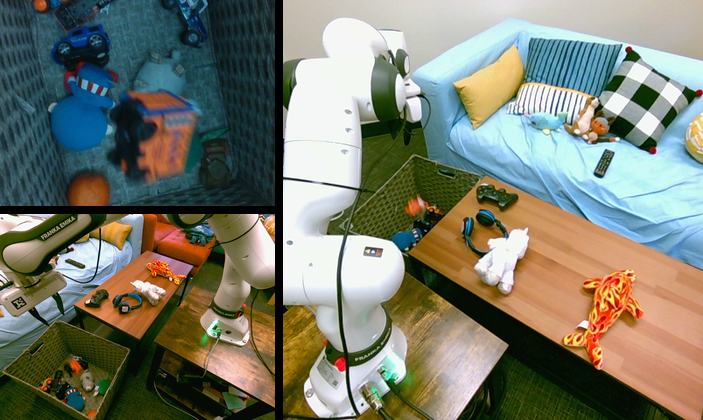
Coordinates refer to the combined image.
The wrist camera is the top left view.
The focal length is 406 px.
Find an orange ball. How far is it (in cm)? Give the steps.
Position in the image: (89, 195)
Opposite edges: (67, 195), (110, 195)
Span in pixels = 110 - 67 = 43 px
Actual span ~ 4.6 cm
Depth = focal length * actual span / span in pixels = 406 * 4.6 / 43 = 43.4 cm
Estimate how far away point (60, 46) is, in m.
0.414
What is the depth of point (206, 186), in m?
0.467
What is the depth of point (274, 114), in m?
0.358
